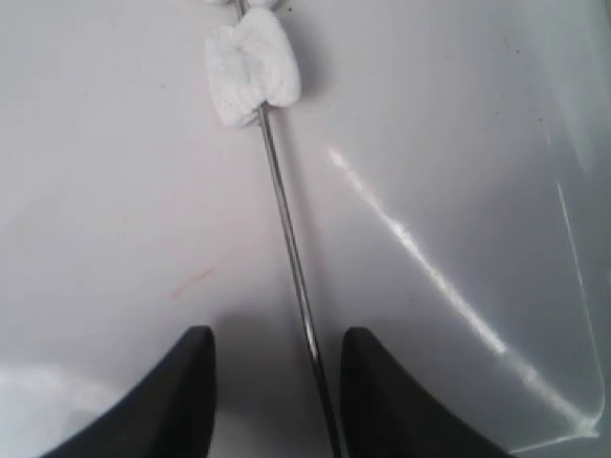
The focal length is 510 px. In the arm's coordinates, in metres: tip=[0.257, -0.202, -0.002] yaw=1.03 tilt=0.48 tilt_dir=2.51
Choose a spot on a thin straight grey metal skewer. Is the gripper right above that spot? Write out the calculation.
Thin straight grey metal skewer: at (294, 256)
Where the gripper would land: (279, 359)
Gap right in the image ≈ 0.003 m
Gap up in the image ≈ 0.025 m
Image right, in the arm's axes = (cos(yaw), sin(yaw)) = (cos(1.03), sin(1.03)) = (0.515, 0.857)
Image up, in the arm's axes = (-sin(yaw), cos(yaw)) = (-0.857, 0.515)
Move = gap right × image right + gap up × image up = 0.003 × (0.515, 0.857) + 0.025 × (-0.857, 0.515) = (-0.020, 0.015) m
Goal = tip + move = (0.257, -0.202) + (-0.020, 0.015) = (0.237, -0.187) m
Length of the move = √((-0.020)² + 0.015²) = 0.025 m
Lined up (within 0.02 m)? 0.025 ≥ 0.02, so no
